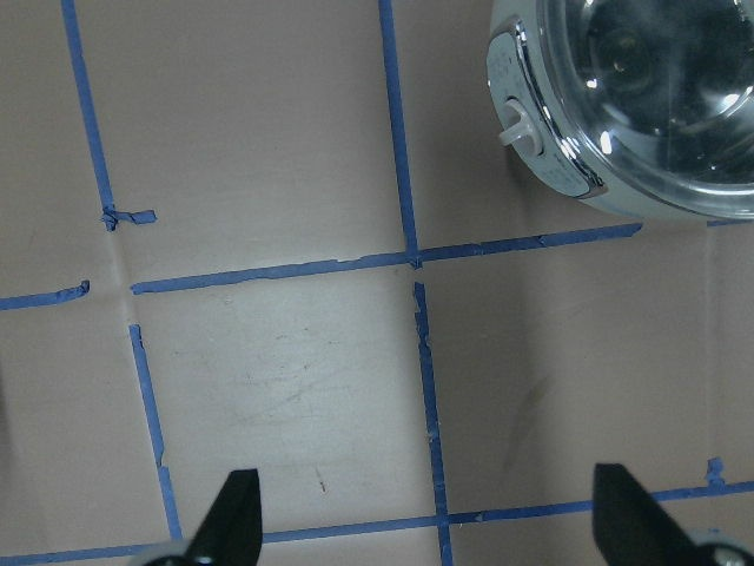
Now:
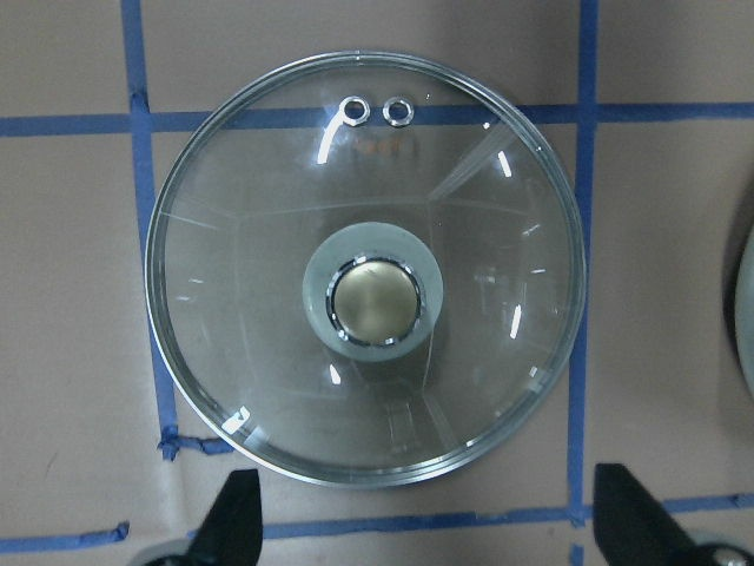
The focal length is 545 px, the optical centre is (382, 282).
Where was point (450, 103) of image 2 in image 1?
out of view
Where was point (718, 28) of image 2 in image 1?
out of view
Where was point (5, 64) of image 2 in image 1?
out of view
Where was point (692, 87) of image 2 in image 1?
out of view
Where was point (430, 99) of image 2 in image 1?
out of view
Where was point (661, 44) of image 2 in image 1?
out of view
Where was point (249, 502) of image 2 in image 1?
on the gripper
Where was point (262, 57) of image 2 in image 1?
out of view
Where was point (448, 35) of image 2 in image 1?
out of view
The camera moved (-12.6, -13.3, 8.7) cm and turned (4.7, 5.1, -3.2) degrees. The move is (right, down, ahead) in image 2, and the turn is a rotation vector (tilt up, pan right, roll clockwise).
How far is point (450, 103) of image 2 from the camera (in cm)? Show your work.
In image 1: out of view, so can't triangulate
Estimated depth ≈ 30.8 cm
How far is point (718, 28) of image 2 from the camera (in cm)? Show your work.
In image 1: out of view, so can't triangulate
Estimated depth ≈ 31.0 cm
